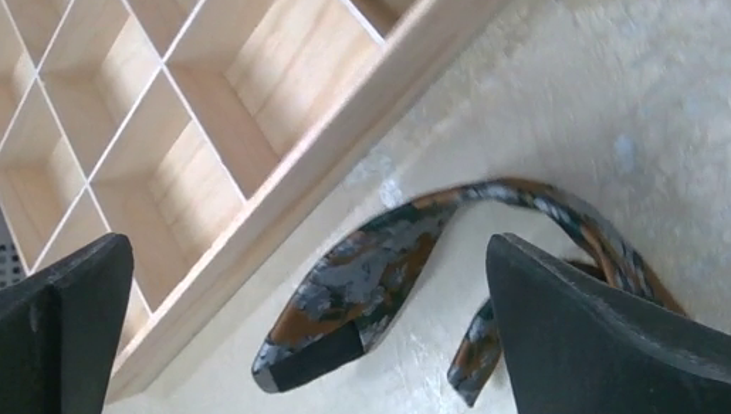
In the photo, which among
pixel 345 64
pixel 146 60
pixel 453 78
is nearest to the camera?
pixel 453 78

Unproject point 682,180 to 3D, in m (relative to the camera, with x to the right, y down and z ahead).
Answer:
(0.123, -0.011, 0.250)

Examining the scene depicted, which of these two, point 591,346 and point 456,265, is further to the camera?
point 456,265

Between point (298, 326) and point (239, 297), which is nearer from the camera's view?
point (298, 326)

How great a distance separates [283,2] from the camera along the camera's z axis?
1.166ft

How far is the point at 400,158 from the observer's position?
0.321 meters

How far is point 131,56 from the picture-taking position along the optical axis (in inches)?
17.43

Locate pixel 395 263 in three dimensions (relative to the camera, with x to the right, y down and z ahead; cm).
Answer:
(1.3, 2.6, 29.1)

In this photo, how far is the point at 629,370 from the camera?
88 millimetres

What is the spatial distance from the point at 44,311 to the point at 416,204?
0.589 ft

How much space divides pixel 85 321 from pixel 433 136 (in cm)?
22.0

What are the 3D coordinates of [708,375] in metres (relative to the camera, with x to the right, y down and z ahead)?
(0.038, 0.019, 0.072)

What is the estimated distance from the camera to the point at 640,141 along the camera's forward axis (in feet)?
0.845

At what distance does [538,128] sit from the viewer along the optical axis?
280mm

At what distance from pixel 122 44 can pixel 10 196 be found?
161 millimetres

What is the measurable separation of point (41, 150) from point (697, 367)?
20.98 inches

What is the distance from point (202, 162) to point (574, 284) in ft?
1.075

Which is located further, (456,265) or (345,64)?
(345,64)

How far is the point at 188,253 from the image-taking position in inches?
16.22

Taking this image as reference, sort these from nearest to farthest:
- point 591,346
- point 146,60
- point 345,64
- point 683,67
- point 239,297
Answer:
point 591,346 → point 683,67 → point 345,64 → point 239,297 → point 146,60

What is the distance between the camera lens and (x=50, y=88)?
432mm

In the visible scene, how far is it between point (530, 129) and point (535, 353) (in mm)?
176

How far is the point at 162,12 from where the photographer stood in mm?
388
